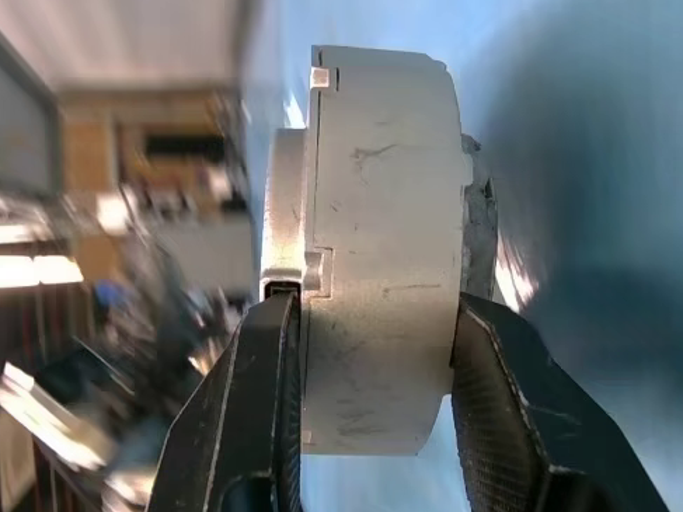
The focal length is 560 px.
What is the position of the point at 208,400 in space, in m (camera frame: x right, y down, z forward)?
(-0.017, 0.019, 0.070)

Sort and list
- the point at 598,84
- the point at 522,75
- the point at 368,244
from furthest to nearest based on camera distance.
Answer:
the point at 522,75, the point at 598,84, the point at 368,244

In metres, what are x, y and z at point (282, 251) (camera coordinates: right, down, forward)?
(-0.011, -0.001, 0.099)

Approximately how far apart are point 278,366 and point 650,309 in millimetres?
75

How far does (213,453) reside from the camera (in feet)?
0.206

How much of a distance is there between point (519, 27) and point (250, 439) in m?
0.128

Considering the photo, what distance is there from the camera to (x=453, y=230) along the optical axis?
0.089 meters

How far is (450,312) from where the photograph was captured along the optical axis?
88mm

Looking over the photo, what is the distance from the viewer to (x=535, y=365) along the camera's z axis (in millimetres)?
73

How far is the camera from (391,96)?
3.99 inches

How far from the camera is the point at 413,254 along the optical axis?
0.088 m

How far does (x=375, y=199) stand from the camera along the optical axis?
9.0cm

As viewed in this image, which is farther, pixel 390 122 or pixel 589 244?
pixel 589 244

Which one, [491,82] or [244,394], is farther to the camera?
[491,82]

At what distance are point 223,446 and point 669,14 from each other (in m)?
0.104

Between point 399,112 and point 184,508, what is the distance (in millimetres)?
71

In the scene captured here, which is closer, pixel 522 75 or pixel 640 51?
pixel 640 51

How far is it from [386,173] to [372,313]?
0.023 m

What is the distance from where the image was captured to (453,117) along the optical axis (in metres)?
0.099

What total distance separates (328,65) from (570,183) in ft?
0.201

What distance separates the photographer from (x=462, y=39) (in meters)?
0.175

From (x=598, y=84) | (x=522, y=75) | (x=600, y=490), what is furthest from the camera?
(x=522, y=75)

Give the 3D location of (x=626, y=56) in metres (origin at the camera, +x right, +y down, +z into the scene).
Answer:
(0.055, -0.039, 0.111)
